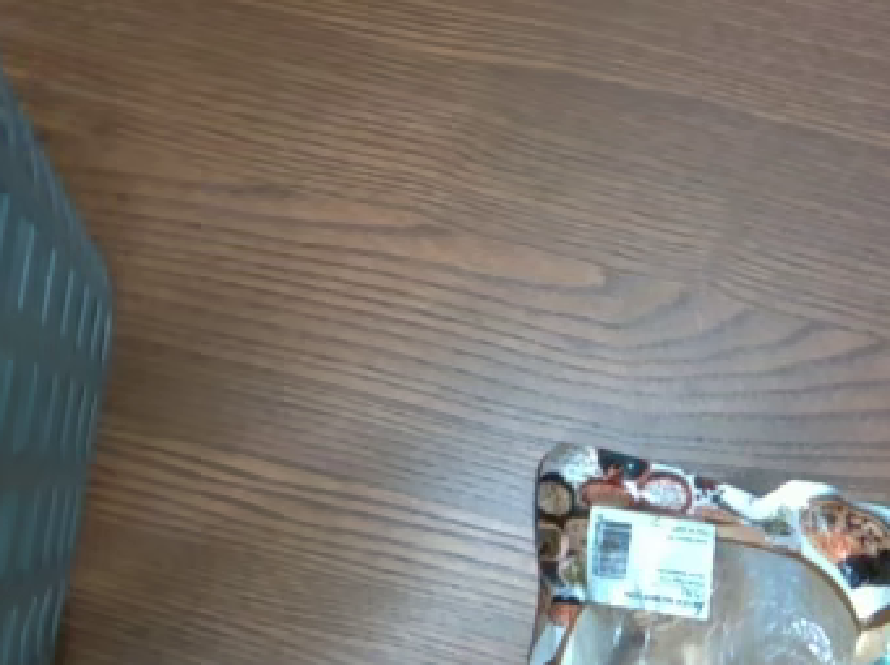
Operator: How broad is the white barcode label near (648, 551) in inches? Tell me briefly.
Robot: roughly 1.9 inches
